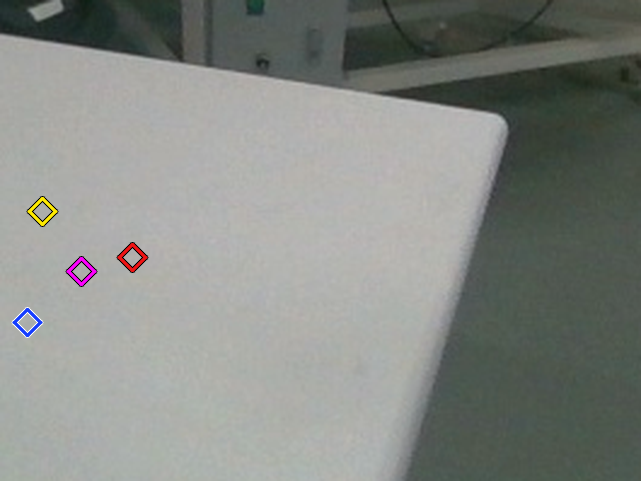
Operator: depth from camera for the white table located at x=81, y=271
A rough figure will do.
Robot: 53 centimeters
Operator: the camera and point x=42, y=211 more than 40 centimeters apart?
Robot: Yep
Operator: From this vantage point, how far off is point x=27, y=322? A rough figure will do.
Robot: 50 centimeters
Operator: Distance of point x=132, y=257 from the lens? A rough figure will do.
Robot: 55 centimeters
